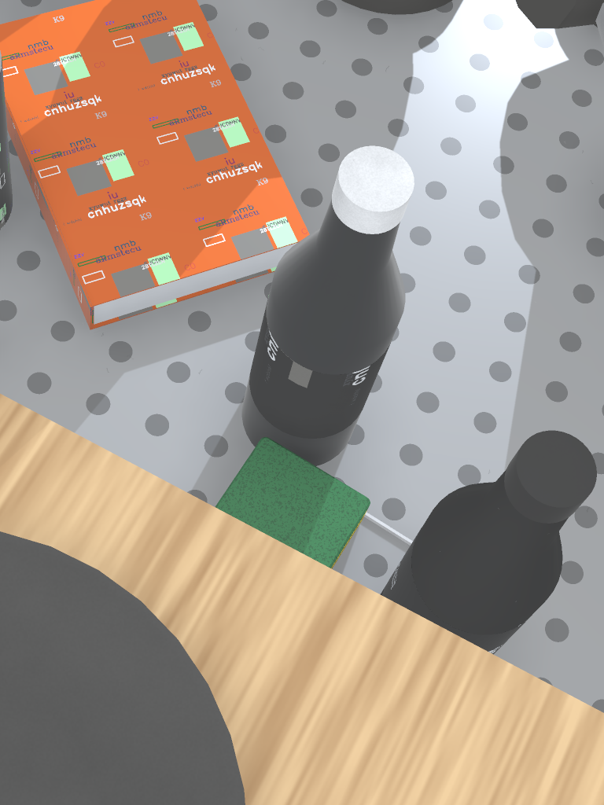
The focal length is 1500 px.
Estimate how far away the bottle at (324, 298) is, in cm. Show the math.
Actual span ~ 5.8 cm
Endpoints: (272, 282), (399, 321)
Span in pixels = sqrt((399 - 272)**2 + (321 - 282)**2) = 133 px
Depth = focal length * actual span / span in pixels = 1500 * 5.8 / 133 = 65.4 cm
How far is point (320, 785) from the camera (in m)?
0.418
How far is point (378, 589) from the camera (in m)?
0.759
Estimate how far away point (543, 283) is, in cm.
84.6
